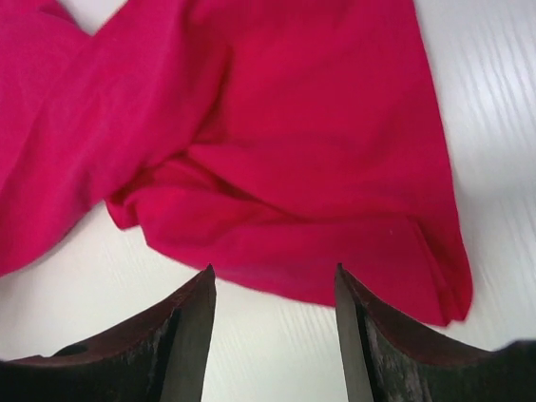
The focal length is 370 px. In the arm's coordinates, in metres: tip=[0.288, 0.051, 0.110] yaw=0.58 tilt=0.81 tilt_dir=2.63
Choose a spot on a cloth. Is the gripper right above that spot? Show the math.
Cloth: pixel (264, 132)
Where the gripper would land: (342, 238)
Error right in the image ≈ -0.053 m
Error up in the image ≈ 0.065 m
Image right, in the arm's axes = (cos(yaw), sin(yaw)) = (cos(0.58), sin(0.58)) = (0.836, 0.548)
Image up, in the arm's axes = (-sin(yaw), cos(yaw)) = (-0.548, 0.836)
Move = error right * image right + error up * image up = -0.053 * (0.836, 0.548) + 0.065 * (-0.548, 0.836) = (-0.080, 0.025) m
New position = tip + move = (0.288, 0.051) + (-0.080, 0.025) = (0.208, 0.076) m
Length of the move = sqrt((-0.080)^2 + 0.025^2) = 0.084 m
Lined up (within 0.02 m)? 0.084 >= 0.02, so no
